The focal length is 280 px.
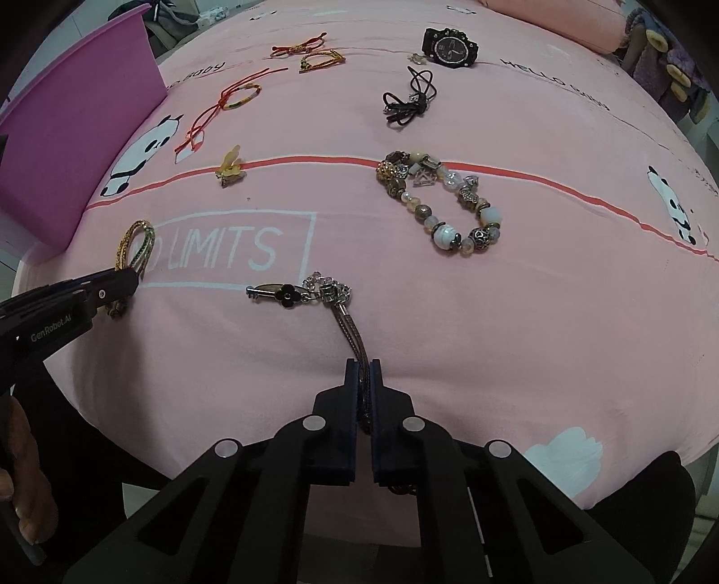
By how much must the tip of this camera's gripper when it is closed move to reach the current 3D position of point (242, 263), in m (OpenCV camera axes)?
(-0.061, -0.058, 0.000)

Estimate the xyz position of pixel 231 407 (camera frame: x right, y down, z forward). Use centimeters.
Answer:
(-5.9, 4.6, 11.0)

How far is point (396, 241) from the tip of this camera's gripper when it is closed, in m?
0.069

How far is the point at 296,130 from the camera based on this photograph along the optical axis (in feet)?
0.535

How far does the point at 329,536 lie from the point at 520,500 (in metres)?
0.089

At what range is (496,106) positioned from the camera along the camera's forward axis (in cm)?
17.1

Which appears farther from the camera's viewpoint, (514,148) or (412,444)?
(514,148)

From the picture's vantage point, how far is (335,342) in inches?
4.59

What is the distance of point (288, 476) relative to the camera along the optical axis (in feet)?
0.185

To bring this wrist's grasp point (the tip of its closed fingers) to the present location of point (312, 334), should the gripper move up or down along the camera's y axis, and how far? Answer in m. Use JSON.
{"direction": "up", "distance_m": 0.024}

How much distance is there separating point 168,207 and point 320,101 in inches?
5.60

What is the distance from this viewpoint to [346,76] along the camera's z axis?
7.64 inches

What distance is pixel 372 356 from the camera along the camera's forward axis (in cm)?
11.4

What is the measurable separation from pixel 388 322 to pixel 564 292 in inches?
3.71

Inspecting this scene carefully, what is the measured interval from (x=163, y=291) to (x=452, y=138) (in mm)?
204

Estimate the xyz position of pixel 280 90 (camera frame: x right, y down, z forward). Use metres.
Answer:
(-0.076, -0.203, 0.192)

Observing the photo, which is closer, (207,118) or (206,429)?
(206,429)

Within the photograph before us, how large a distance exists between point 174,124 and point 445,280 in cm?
31.2

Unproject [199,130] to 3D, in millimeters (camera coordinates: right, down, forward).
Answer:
(-147, -160, 181)

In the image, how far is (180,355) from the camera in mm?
119

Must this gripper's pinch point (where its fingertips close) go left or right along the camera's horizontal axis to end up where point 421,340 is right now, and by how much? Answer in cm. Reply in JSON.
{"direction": "right", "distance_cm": 2.4}

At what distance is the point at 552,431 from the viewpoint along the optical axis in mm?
97

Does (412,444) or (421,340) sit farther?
(421,340)

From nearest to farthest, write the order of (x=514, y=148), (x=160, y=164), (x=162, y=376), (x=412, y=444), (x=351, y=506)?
(x=412, y=444)
(x=351, y=506)
(x=162, y=376)
(x=514, y=148)
(x=160, y=164)

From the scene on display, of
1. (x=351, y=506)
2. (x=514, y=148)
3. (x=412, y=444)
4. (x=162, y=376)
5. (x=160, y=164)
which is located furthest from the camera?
(x=160, y=164)

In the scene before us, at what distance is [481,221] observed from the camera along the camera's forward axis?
4.98 inches

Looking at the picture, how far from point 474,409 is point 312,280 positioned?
9.2cm
